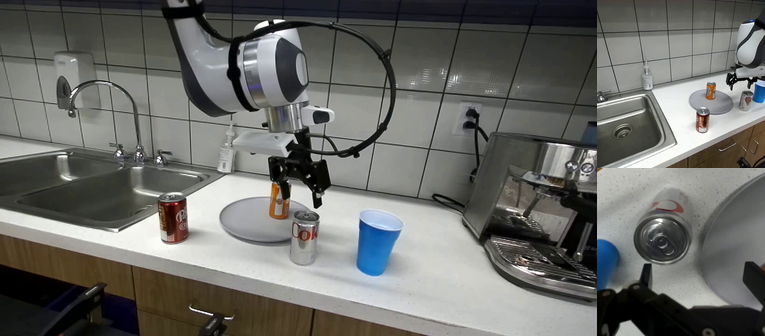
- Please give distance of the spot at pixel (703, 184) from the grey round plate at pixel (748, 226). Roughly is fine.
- 9 cm
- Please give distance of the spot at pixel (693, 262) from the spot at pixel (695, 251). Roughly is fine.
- 2 cm
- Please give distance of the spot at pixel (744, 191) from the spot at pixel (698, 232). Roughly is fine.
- 8 cm
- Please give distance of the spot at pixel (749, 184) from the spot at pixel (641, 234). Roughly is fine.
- 15 cm
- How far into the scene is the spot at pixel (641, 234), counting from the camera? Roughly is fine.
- 15 cm
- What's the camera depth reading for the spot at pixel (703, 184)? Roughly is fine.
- 23 cm
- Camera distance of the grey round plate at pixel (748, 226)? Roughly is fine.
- 26 cm
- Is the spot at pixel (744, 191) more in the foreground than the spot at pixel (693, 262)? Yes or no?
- Yes
